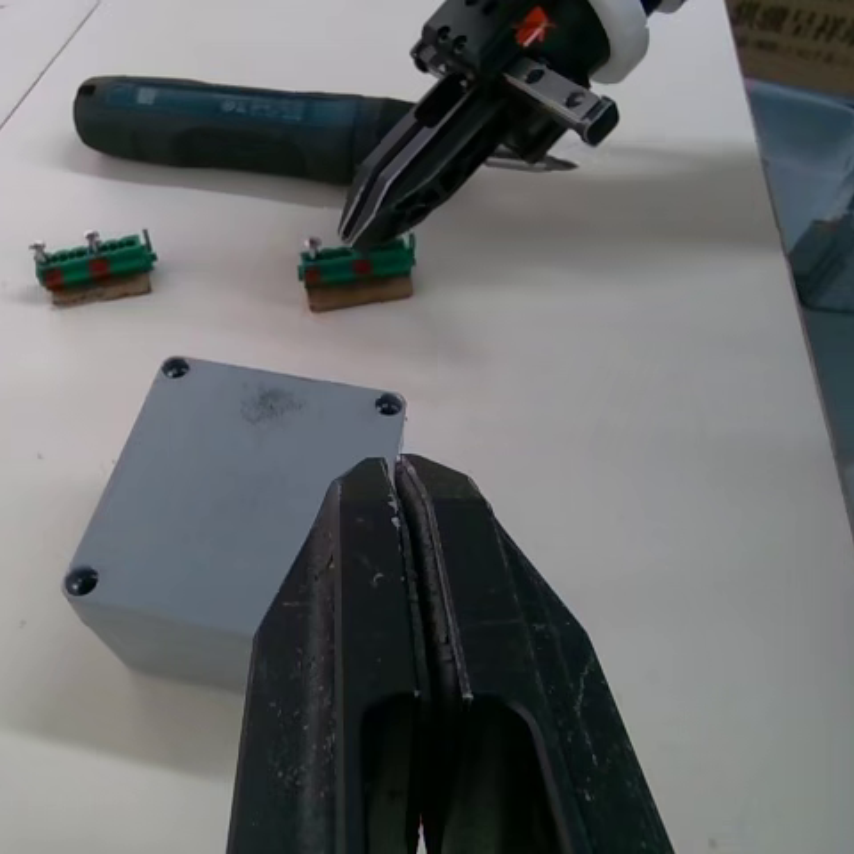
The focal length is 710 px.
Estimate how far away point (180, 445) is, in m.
0.183
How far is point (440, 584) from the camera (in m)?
0.067
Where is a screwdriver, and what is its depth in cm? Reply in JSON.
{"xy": [152, 120], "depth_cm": 31.6}
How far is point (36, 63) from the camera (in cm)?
41.7
